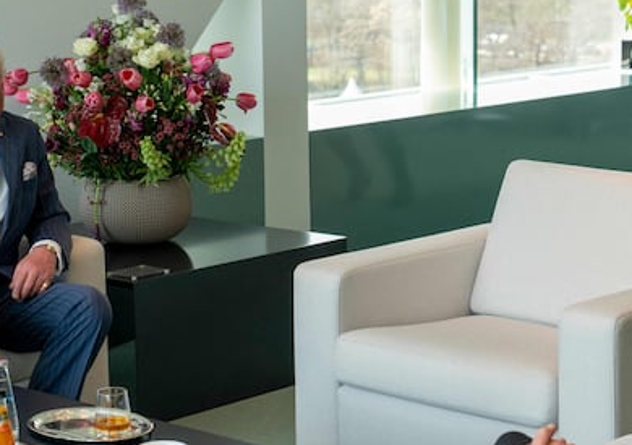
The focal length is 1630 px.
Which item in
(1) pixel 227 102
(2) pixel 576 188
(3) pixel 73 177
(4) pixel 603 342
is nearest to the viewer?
(4) pixel 603 342

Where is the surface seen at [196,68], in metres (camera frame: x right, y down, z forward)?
(-0.39, -0.50, 5.30)

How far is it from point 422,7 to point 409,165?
112 cm

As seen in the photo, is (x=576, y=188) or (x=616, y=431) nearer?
(x=616, y=431)

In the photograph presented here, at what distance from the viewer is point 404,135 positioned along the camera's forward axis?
7251mm

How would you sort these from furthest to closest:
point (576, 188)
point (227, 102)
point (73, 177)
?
point (227, 102) > point (73, 177) > point (576, 188)

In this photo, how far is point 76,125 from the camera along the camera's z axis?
5.15 metres

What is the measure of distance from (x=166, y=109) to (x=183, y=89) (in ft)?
0.28

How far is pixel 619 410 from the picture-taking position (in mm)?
3769

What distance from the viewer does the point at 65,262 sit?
4582 millimetres

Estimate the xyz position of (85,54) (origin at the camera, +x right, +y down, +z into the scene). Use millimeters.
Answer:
(-733, -535, 5187)

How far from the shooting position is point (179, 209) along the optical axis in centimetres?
541

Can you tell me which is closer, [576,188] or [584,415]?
[584,415]

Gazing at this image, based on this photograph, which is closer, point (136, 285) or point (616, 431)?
point (616, 431)

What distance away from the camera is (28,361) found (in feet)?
15.0

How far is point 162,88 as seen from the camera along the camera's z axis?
17.1 feet

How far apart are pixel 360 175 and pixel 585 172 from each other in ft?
8.49

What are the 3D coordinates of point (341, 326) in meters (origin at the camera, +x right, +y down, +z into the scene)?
(0.07, 0.28, 4.38)

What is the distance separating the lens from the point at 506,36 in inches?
335

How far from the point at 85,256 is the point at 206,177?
2.97 ft

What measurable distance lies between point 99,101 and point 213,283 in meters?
0.68

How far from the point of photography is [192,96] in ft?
17.1

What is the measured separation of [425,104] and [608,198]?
328 centimetres
